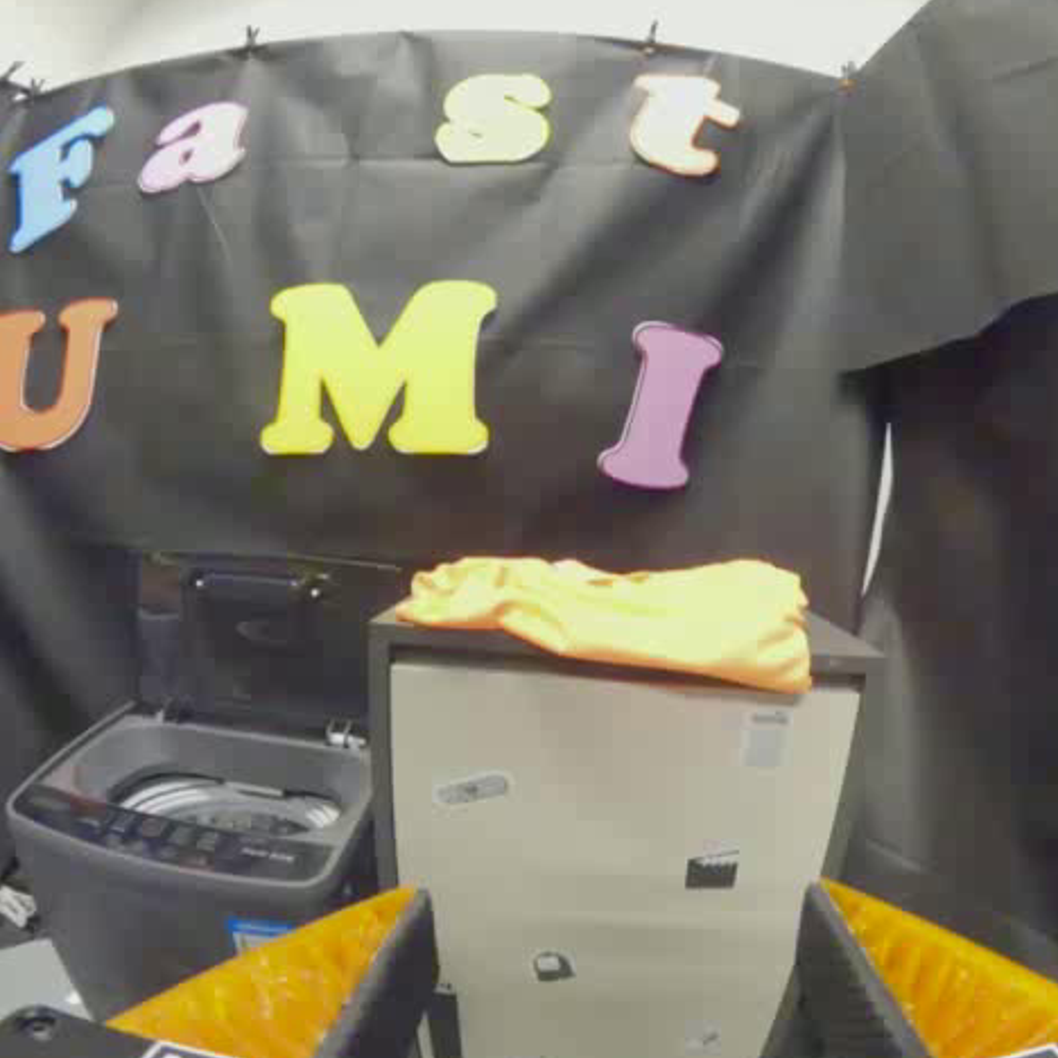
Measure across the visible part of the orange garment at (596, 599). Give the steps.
Actual size ≈ 30.2 cm
Opposite edges: (427, 572), (806, 633)
Apparent size = sqrt((806 - 427)^2 + (633 - 572)^2) = 384 px
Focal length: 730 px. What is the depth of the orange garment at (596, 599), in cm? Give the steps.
Distance = focal length * actual size / apparent size = 730 * 30.2 / 384 = 57.4 cm
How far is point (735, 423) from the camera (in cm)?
113.5
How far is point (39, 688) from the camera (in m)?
1.031
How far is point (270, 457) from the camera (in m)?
1.032
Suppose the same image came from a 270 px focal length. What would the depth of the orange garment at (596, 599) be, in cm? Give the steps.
Distance = focal length * actual size / apparent size = 270 * 30.2 / 384 = 21.2 cm
